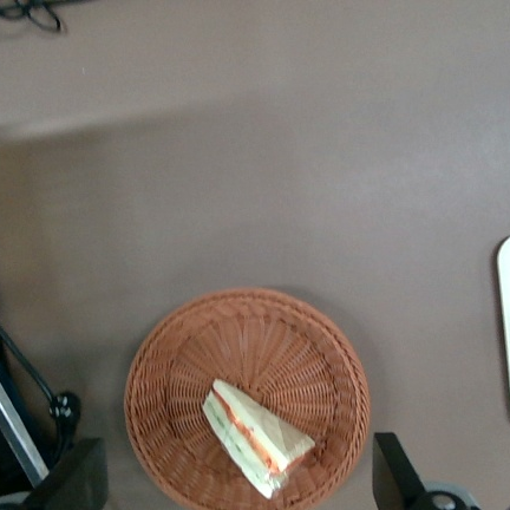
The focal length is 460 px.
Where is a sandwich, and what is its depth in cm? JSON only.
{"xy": [252, 436], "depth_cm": 51.4}
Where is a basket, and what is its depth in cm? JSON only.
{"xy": [180, 366], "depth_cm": 58.4}
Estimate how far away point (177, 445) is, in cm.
59.1
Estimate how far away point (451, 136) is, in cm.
56.8
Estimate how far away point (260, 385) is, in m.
0.586
